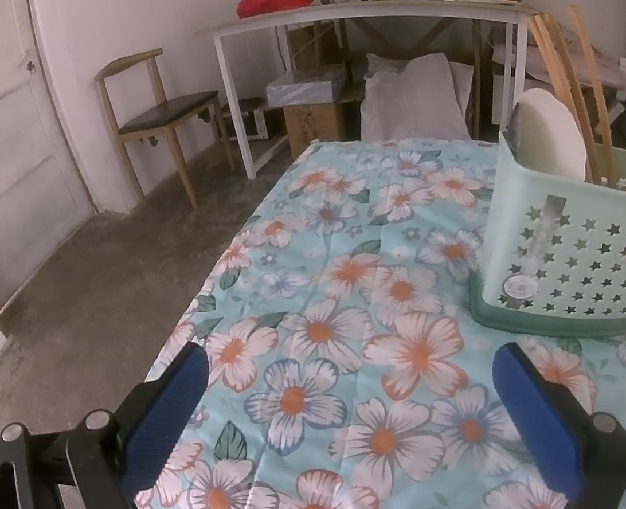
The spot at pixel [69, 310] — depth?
41.1 in or so.

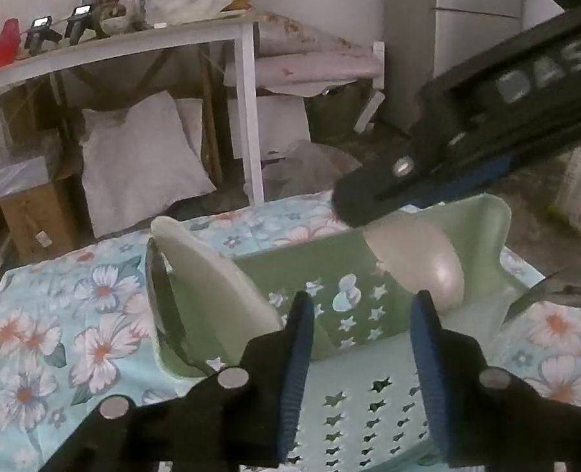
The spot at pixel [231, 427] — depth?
2.8 in or so.

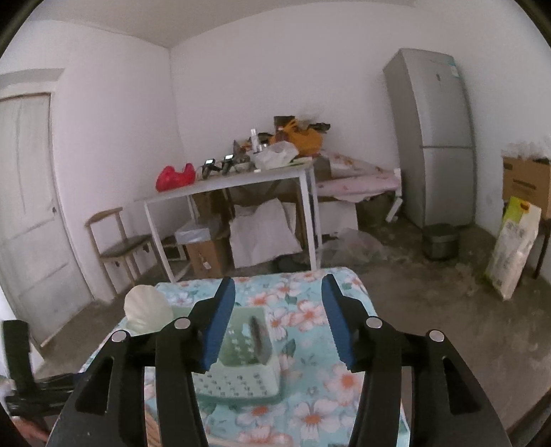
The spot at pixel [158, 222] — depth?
79.5 in or so.

